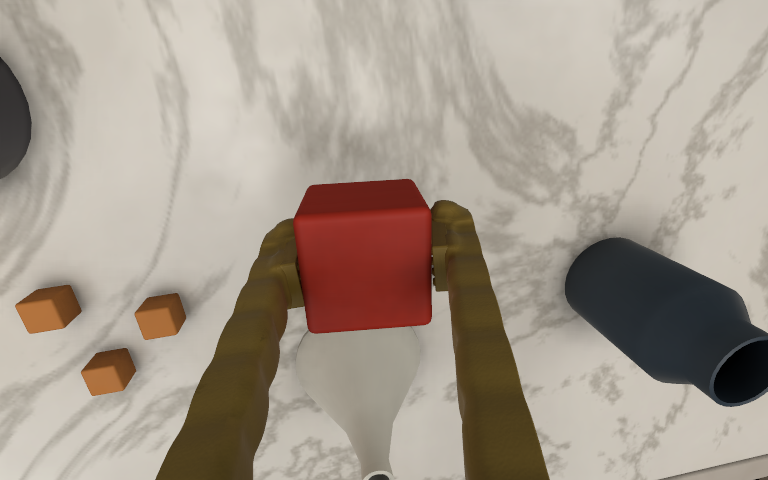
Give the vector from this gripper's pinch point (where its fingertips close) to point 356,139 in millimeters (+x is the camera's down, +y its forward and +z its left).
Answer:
(-72, 113, 13)

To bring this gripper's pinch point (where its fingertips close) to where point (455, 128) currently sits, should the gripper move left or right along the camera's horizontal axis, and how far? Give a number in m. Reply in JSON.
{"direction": "right", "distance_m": 0.059}

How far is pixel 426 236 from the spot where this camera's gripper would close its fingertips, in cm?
4.5

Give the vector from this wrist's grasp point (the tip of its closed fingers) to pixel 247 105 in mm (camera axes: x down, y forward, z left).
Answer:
(-90, 94, 85)

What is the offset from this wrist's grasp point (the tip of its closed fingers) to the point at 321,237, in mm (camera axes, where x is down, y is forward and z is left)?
(0, -43, 14)

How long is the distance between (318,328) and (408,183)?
67 millimetres

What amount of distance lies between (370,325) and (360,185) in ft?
0.185

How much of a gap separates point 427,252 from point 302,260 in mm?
42

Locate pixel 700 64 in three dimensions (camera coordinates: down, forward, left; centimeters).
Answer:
(-13.5, 30.6, -24.3)

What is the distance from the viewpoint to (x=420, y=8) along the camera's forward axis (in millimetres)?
263

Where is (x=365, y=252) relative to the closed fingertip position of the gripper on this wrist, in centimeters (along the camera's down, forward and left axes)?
(0.5, -4.0, 0.0)

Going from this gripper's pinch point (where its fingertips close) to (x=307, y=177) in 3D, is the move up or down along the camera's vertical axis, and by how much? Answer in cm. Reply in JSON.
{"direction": "up", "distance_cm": 4.5}

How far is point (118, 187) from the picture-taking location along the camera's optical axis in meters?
0.273

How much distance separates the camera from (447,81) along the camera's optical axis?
28.2 centimetres

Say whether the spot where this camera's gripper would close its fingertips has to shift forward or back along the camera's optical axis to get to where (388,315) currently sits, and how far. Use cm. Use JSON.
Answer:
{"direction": "back", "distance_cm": 3.0}

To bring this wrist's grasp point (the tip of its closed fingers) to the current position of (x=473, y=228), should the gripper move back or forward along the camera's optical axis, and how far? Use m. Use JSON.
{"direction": "back", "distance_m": 0.023}

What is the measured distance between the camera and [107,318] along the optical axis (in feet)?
0.999

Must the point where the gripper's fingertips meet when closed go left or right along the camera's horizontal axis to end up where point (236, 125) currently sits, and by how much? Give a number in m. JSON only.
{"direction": "left", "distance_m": 0.094}

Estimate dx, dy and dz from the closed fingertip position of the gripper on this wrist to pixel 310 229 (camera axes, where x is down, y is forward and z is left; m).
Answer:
(-0.003, -0.044, 0.018)

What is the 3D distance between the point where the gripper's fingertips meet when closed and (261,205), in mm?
147
